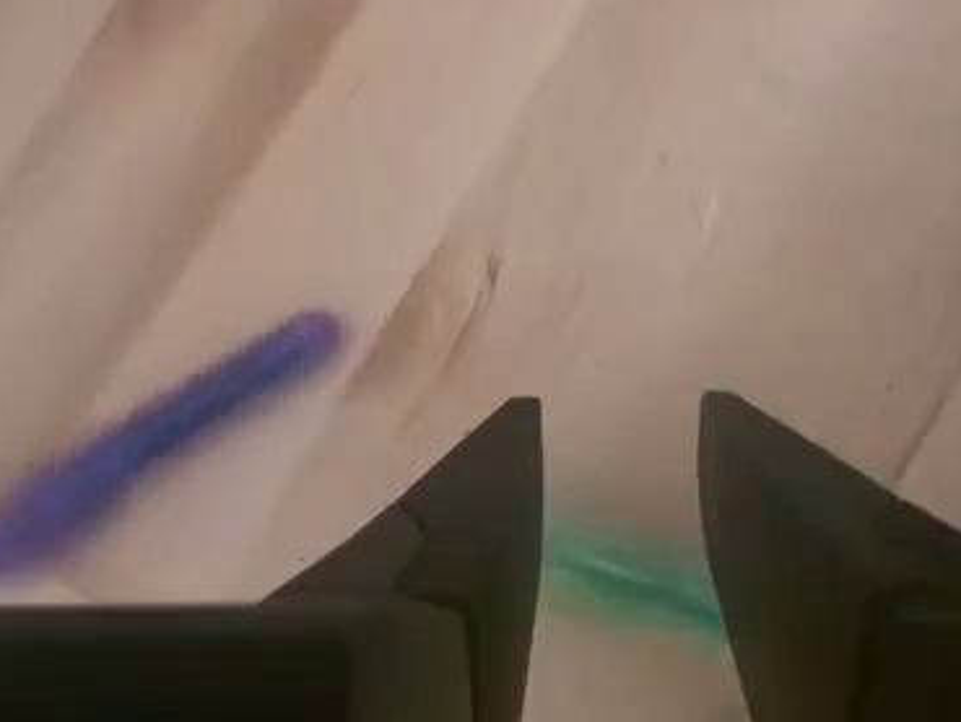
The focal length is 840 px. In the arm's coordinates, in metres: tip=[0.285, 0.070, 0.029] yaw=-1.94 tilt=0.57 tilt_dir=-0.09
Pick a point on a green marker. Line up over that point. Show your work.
Green marker: at (632, 580)
Spot straight below the gripper: (647, 434)
Offset right in the image ≈ -0.003 m
Offset up in the image ≈ -0.025 m
Image right, in the arm's axes = (cos(yaw), sin(yaw)) = (cos(-1.94), sin(-1.94)) = (-0.361, -0.933)
Image up, in the arm's axes = (-sin(yaw), cos(yaw)) = (0.933, -0.361)
Move = offset right × image right + offset up × image up = -0.003 × (-0.361, -0.933) + (-0.025) × (0.933, -0.361) = (-0.022, 0.012) m
Goal = tip + move = (0.285, 0.070) + (-0.022, 0.012) = (0.263, 0.082) m
Length of the move = √((-0.022)² + 0.012²) = 0.025 m
Already lined up (within 0.02 m)? 0.025 ≥ 0.02, so no
